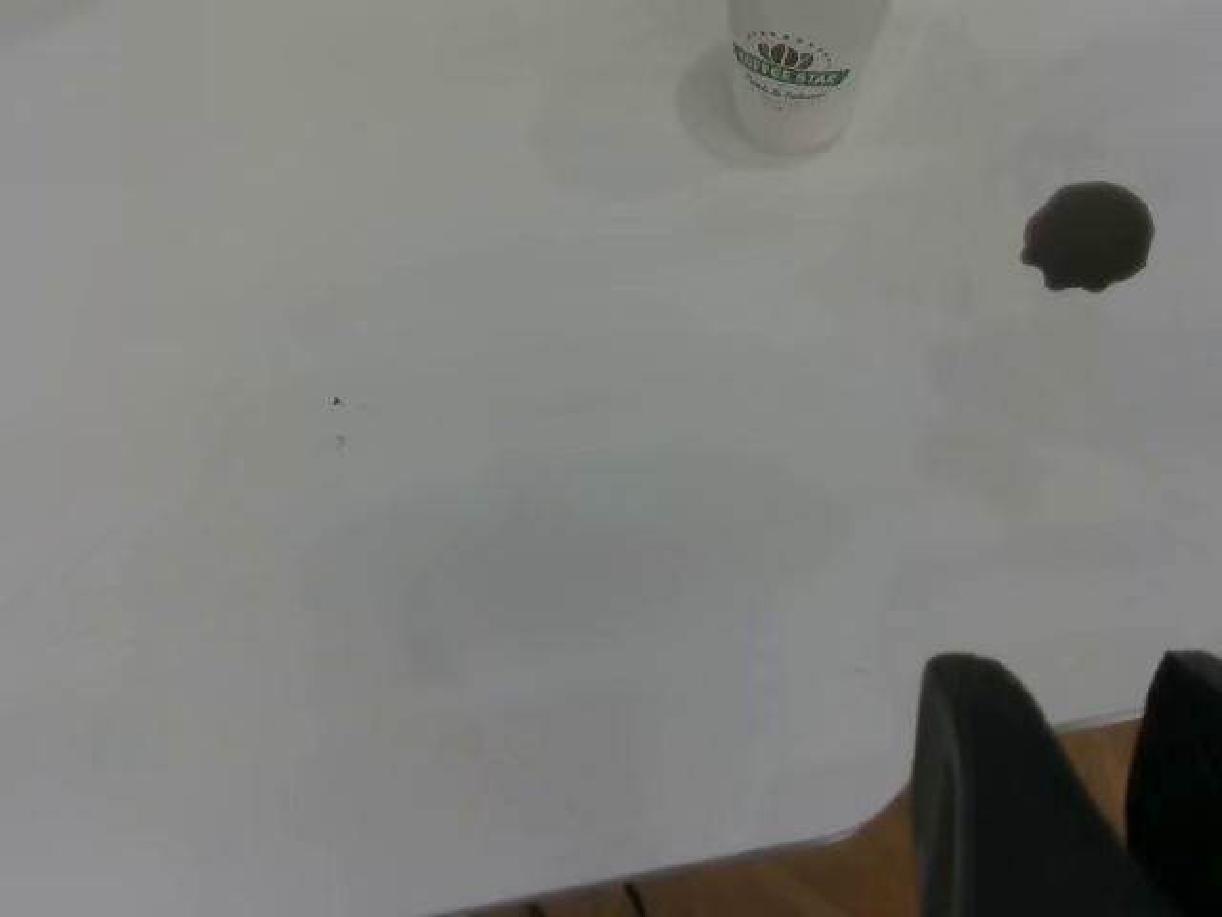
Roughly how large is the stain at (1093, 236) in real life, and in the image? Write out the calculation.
True span ~ 6.1 cm
Edge pixels: (1023, 233), (1153, 240)
Span in pixels = sqrt((1153 - 1023)**2 + (240 - 233)**2) = 130 px
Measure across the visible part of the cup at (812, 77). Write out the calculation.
True span ~ 6.3 cm
Edge pixels: (732, 77), (862, 77)
Span in pixels = 862 - 732 = 130 px
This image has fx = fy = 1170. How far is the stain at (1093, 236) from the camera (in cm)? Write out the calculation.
Distance from the camera = focal length * true span / span in pixels = 1170 * 6.1 / 130 = 54.9 cm
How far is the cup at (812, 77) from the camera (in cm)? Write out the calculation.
Distance from the camera = focal length * true span / span in pixels = 1170 * 6.3 / 130 = 56.7 cm
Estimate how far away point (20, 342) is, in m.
0.562
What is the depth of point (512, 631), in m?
0.491
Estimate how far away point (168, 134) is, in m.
0.617
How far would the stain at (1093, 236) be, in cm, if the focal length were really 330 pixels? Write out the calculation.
Distance from the camera = focal length * true span / span in pixels = 330 * 6.1 / 130 = 15.5 cm
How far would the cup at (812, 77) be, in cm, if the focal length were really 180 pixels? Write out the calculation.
Distance from the camera = focal length * true span / span in pixels = 180 * 6.3 / 130 = 8.7 cm
